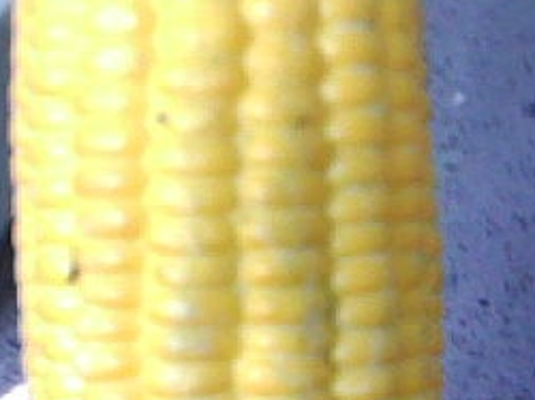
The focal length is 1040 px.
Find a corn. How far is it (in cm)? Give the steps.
Position in the image: (227, 232)
Endpoints: (26, 361), (439, 353)
Size in the image = √((439 - 26)² + (361 - 353)²) = 413 px
Physical size ≈ 3.9 cm
Depth = focal length × physical size / size in the image = 1040 × 3.9 / 413 = 9.8 cm
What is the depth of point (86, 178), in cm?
9.2
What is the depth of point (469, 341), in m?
0.282
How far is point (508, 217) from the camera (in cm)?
28.4
